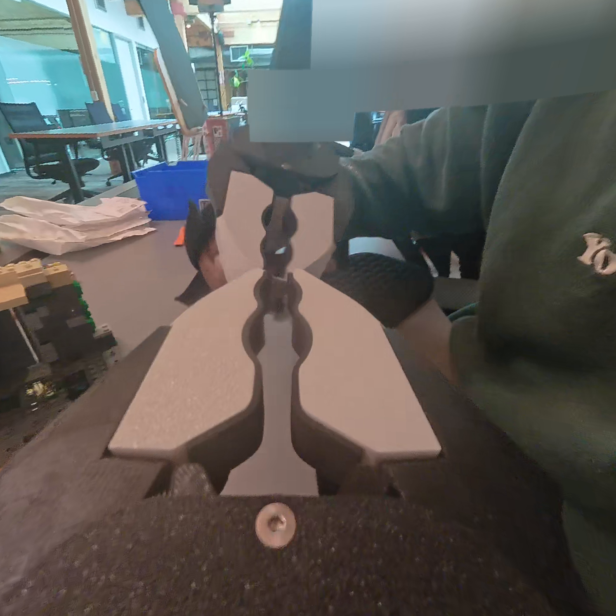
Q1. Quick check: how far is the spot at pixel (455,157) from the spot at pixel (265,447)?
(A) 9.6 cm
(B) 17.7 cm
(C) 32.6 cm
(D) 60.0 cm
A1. C

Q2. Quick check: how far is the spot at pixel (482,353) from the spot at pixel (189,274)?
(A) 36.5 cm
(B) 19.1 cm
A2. A

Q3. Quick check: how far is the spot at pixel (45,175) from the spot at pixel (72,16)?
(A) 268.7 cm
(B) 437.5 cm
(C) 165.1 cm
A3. A

